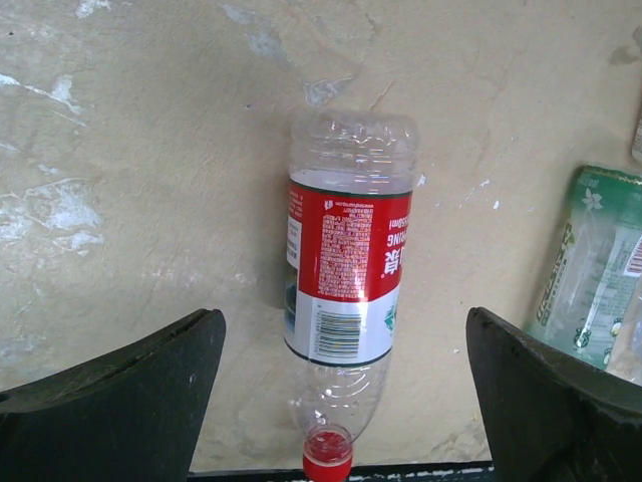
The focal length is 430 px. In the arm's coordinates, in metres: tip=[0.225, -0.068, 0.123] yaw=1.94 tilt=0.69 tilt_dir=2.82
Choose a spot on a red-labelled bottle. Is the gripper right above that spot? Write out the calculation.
Red-labelled bottle: at (347, 271)
Spot straight below the gripper: (257, 230)
Offset right in the image ≈ 0.027 m
Offset up in the image ≈ -0.008 m
Image right, in the arm's axes = (cos(yaw), sin(yaw)) = (cos(1.94), sin(1.94)) = (-0.361, 0.933)
Image up, in the arm's axes = (-sin(yaw), cos(yaw)) = (-0.933, -0.361)
Move = offset right × image right + offset up × image up = 0.027 × (-0.361, 0.933) + (-0.008) × (-0.933, -0.361) = (-0.002, 0.028) m
New position = tip + move = (0.225, -0.068) + (-0.002, 0.028) = (0.223, -0.040) m
Length of the move = √((-0.002)² + 0.028²) = 0.028 m
Lined up (within 0.02 m)? 0.028 ≥ 0.02, so no
